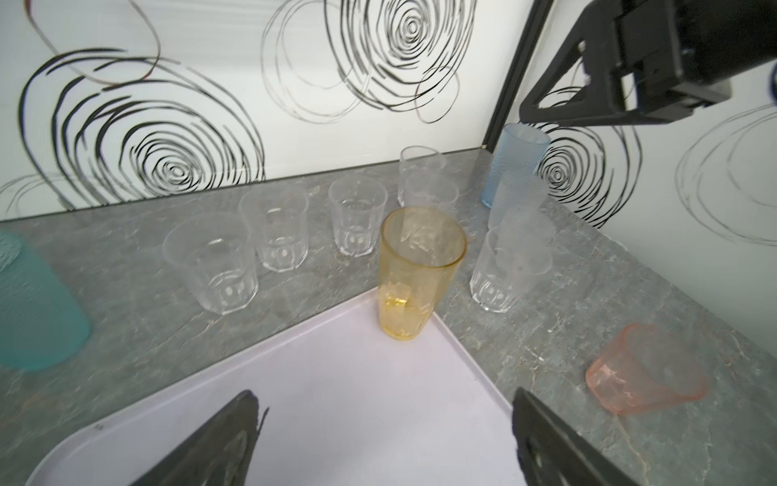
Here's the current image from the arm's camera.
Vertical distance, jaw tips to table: 208 mm
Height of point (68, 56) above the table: 180 mm
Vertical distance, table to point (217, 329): 0 mm
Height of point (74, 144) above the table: 73 mm
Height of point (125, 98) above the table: 129 mm
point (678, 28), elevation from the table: 306 mm
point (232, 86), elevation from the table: 143 mm
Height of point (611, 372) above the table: 45 mm
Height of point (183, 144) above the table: 59 mm
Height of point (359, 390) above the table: 0 mm
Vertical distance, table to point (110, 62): 174 mm
